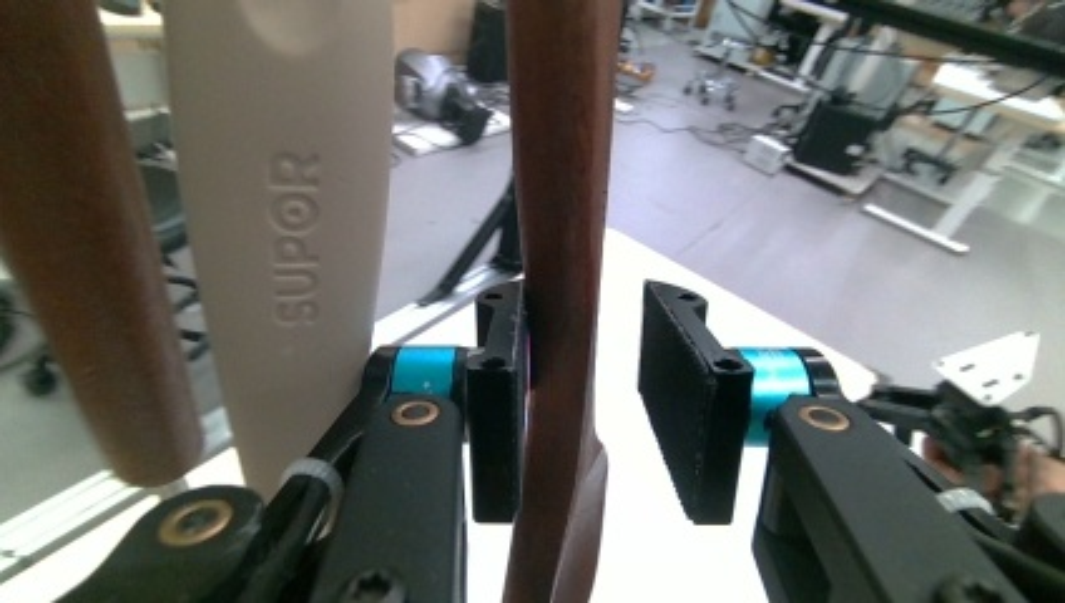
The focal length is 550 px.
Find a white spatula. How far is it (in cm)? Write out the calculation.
Pixel: (282, 237)
Edges: (192, 248), (380, 248)
Size in the image = 380 - 192 = 188 px
Physical size ~ 2.2 cm
Distance from the camera = focal length * physical size / size in the image = 550 * 2.2 / 188 = 6.4 cm
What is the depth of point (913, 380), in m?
1.80
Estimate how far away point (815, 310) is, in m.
2.01
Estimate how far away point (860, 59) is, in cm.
285.5
